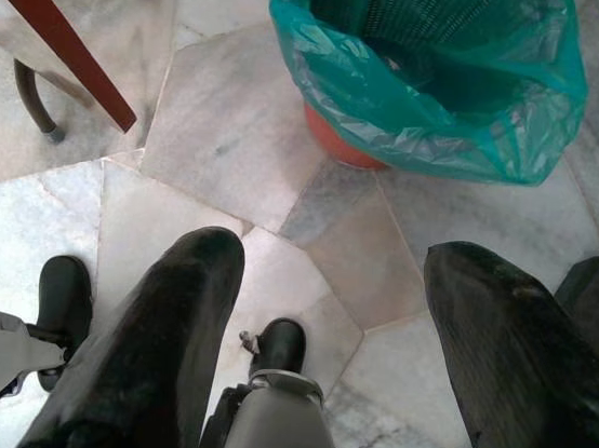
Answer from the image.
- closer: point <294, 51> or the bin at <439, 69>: point <294, 51>
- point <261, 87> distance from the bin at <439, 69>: 26 cm
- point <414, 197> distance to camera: 67 cm
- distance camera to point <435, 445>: 64 cm
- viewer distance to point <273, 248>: 65 cm
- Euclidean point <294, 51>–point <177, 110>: 33 cm
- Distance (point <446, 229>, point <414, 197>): 7 cm
